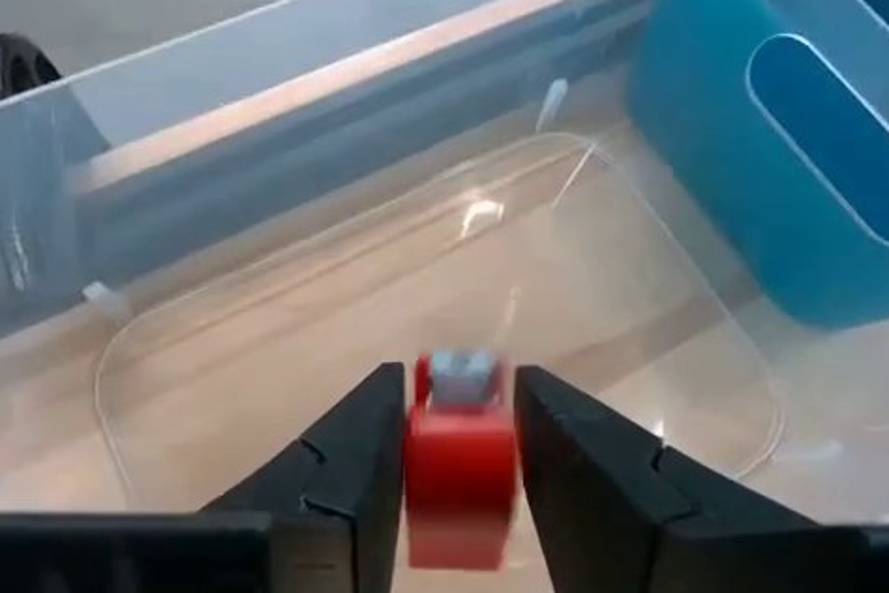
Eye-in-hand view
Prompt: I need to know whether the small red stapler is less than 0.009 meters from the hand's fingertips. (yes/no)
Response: No.

